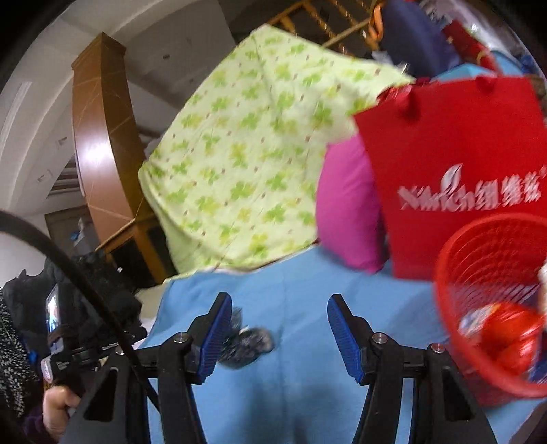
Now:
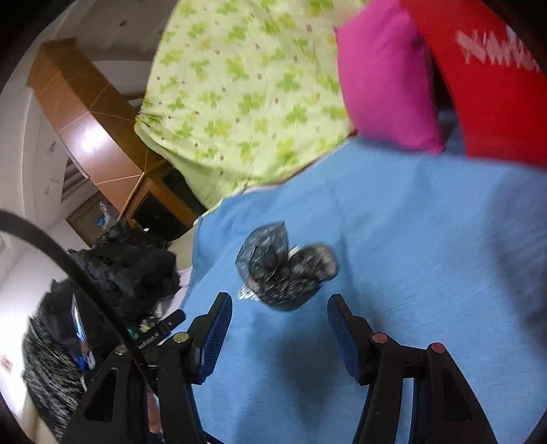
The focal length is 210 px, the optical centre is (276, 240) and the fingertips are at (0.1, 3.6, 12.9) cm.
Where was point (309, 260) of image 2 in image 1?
[253, 337]
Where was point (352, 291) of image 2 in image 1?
[279, 365]
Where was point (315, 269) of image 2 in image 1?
[256, 344]
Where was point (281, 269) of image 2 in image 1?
[233, 339]
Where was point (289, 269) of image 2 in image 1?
[238, 340]
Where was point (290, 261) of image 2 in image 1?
[240, 335]
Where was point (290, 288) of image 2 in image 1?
[236, 352]
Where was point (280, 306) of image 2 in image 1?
[227, 363]
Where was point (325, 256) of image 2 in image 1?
[265, 337]
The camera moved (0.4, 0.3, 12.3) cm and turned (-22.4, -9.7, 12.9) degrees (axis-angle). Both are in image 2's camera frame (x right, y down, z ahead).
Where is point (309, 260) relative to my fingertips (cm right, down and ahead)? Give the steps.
In image 1: (253, 337)
Lens distortion: too large to triangulate
Depth by eye ≈ 25.6 cm
Right of the camera = (x - centre x) × depth / focal length = (309 - 276) × 25.6 / 210 = 4.0 cm
Down from the camera = (y - centre y) × depth / focal length = (260 - 240) × 25.6 / 210 = 2.4 cm
From the fingertips = (right, down, depth) - fingertips = (4.0, 2.4, 25.6) - (0.1, 3.6, 12.9) = (3.9, -1.2, 12.7) cm
Between the fingers? no
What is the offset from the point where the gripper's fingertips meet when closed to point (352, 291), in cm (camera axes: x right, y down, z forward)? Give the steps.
In image 1: (279, 365)
Lens distortion: too large to triangulate
Depth by eye ≈ 22.4 cm
Right of the camera ≈ 8.7 cm
Down from the camera ≈ 5.8 cm
From the fingertips = (right, down, depth) - fingertips = (8.7, 5.8, 22.4) - (0.1, 3.6, 12.9) = (8.6, 2.2, 9.5) cm
Between the fingers? no
